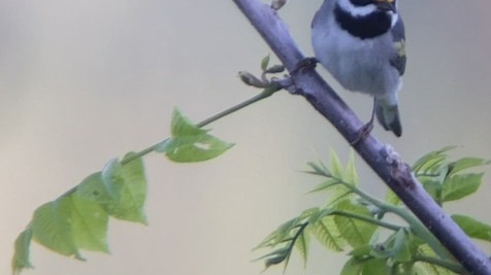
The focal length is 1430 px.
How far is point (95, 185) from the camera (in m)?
0.86
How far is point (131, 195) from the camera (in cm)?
85.4
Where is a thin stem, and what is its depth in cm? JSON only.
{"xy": [209, 119], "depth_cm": 88.2}
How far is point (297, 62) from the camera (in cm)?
88.1
